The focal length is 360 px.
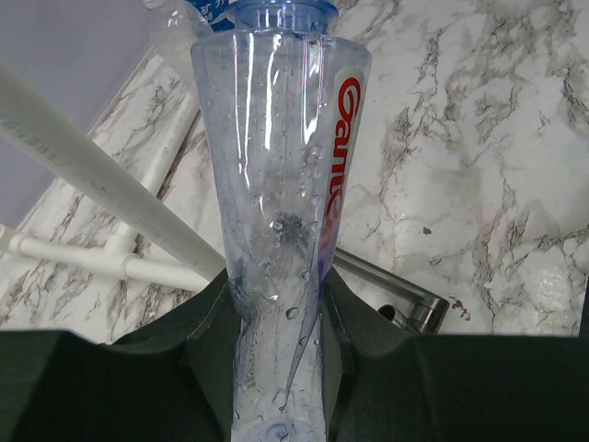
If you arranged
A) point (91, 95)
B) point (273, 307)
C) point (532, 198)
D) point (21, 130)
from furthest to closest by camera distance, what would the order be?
point (91, 95), point (532, 198), point (21, 130), point (273, 307)

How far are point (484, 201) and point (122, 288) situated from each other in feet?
1.409

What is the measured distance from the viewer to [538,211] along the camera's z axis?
34.8cm

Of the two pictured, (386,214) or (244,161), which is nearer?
(244,161)

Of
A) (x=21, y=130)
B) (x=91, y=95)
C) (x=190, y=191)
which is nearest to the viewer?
(x=21, y=130)

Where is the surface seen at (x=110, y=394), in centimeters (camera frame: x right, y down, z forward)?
(-2.6, 2.3, 4.9)

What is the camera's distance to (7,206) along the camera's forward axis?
54.7 cm

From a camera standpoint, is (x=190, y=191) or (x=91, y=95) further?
(x=91, y=95)

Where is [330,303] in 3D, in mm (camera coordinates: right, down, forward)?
(9, 22, 100)

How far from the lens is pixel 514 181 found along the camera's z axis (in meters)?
0.367

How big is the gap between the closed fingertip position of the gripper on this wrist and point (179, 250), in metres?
0.143

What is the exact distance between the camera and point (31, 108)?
0.155 metres

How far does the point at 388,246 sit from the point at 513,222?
122 mm

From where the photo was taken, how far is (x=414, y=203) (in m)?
0.388

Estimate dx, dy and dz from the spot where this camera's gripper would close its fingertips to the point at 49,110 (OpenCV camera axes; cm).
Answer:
(-10.7, -7.1, 1.4)

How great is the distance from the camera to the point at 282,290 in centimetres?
11.1

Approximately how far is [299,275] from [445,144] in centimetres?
36.0

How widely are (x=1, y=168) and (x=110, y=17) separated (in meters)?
0.311

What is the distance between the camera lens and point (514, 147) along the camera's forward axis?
0.383 meters

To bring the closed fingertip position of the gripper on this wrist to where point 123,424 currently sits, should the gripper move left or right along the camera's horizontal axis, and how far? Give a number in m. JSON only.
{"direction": "left", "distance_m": 0.019}

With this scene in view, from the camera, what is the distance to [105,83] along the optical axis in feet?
2.085

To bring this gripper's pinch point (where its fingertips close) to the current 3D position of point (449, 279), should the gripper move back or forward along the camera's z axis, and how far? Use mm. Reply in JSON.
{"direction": "forward", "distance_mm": 194}

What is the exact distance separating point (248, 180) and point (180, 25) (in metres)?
0.350

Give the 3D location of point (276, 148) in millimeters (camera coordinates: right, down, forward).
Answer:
(-5, -20, 94)

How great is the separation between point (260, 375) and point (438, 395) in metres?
0.102

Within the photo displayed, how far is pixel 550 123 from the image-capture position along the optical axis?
0.384 meters

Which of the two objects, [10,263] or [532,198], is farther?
[10,263]
